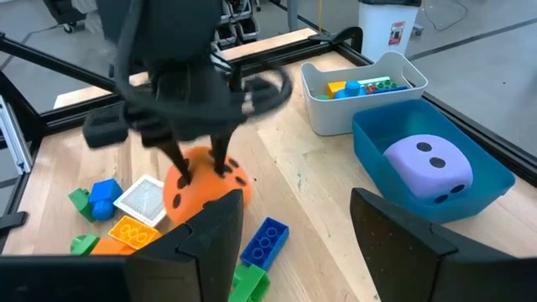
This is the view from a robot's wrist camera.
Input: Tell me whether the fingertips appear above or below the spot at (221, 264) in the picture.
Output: Above
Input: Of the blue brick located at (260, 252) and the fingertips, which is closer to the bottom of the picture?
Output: The blue brick located at (260, 252)
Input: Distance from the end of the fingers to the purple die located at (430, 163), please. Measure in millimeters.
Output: 269 millimeters
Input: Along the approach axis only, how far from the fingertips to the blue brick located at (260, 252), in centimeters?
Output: 16.6 centimeters
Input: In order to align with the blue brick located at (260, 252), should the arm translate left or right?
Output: Left
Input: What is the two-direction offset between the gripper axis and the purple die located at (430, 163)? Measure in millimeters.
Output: Right 176 millimeters, then down 66 millimeters
